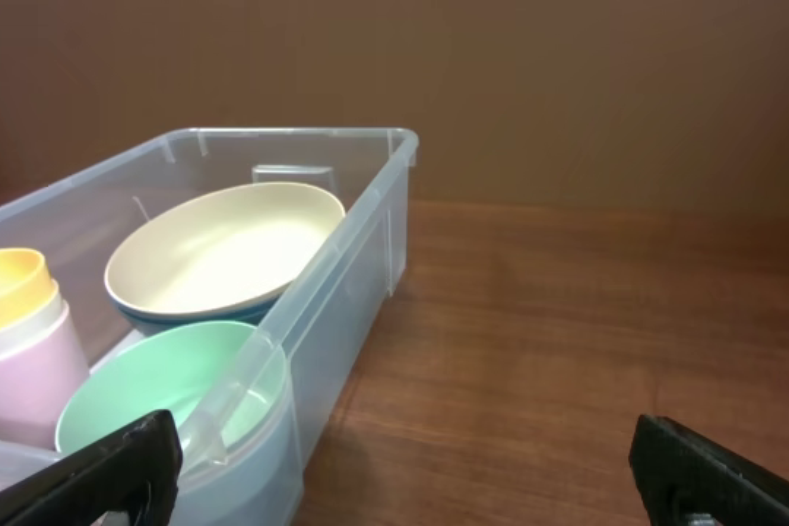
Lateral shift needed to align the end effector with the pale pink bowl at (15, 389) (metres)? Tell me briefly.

From here, 0.226 m to the left.

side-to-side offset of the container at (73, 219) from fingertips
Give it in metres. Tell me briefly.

0.281 m to the left or so.

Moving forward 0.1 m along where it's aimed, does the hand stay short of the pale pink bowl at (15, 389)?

yes

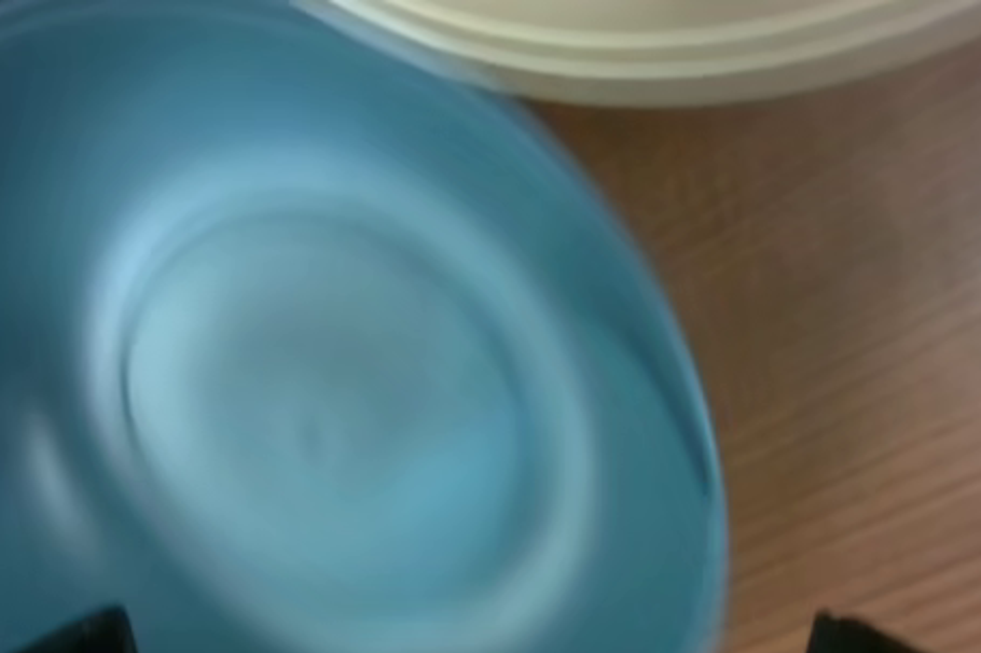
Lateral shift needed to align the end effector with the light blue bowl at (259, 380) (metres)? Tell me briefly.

From here, 0.062 m to the left.

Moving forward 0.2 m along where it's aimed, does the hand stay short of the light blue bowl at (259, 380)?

no

